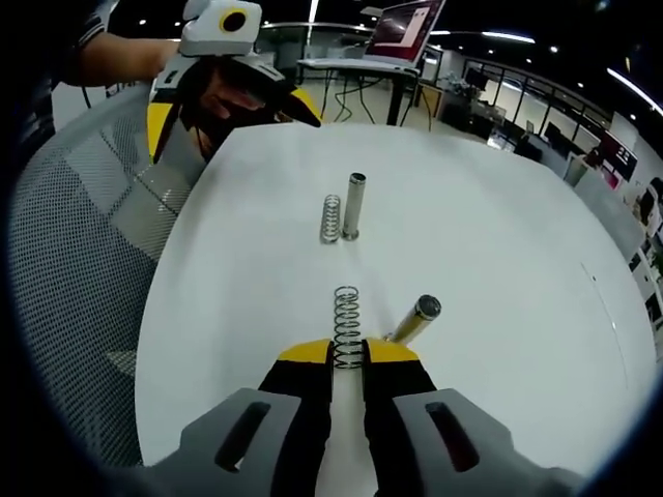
(1) Any pin in view?
Solution: yes
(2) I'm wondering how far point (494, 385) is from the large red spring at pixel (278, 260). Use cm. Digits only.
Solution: not in frame
(3) Where in the image do you see a spring, and how far from the camera (in cm)?
Solution: (347, 315), 13.9cm
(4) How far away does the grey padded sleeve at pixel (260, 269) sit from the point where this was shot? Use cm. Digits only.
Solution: can't see any grey padded sleeve
